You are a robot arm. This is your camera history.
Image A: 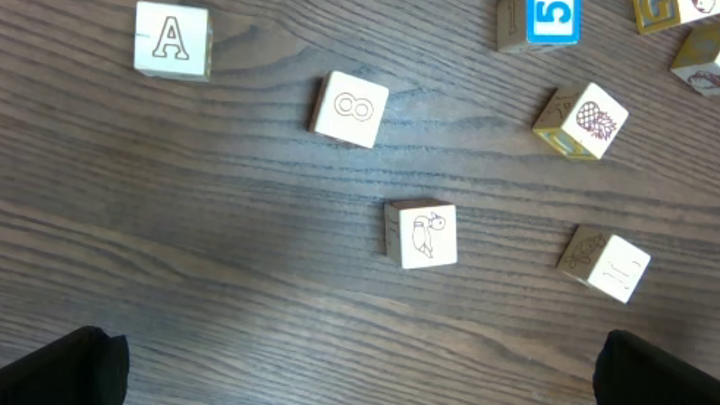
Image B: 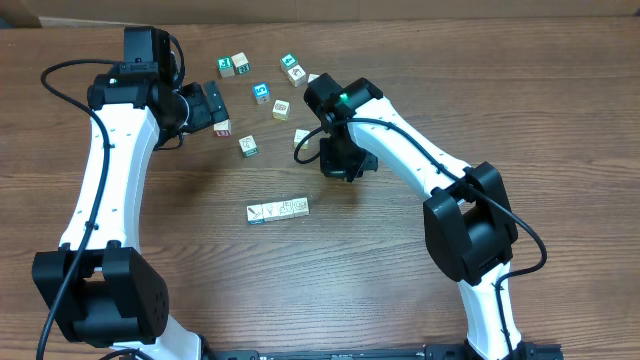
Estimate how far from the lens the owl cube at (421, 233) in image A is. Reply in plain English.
The image puts the owl cube at (421, 233) in image A at a depth of 24.1 cm.
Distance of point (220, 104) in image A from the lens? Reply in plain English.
Point (220, 104) in image A is at a depth of 24.1 cm.
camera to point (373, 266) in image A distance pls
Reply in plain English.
Seen from the camera, point (373, 266) in image A lies at a depth of 26.9 cm.
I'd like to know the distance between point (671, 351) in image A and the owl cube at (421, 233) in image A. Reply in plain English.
In the real scene, point (671, 351) in image A and the owl cube at (421, 233) in image A are separated by 21.0 cm, point to point.
